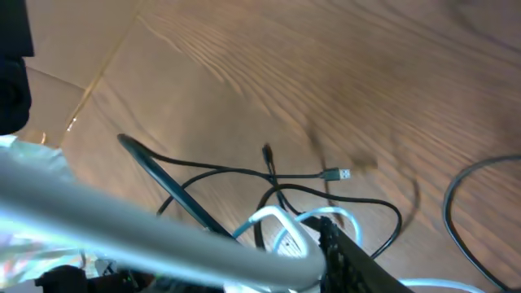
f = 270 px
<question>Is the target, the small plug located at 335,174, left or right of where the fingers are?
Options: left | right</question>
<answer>right</answer>
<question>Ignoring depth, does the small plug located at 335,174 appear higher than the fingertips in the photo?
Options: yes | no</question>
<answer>yes</answer>
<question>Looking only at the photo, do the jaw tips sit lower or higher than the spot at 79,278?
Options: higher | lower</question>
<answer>higher</answer>
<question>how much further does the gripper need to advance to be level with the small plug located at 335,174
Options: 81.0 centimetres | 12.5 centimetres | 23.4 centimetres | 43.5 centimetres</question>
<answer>23.4 centimetres</answer>
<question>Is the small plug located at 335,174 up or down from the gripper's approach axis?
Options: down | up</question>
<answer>down</answer>
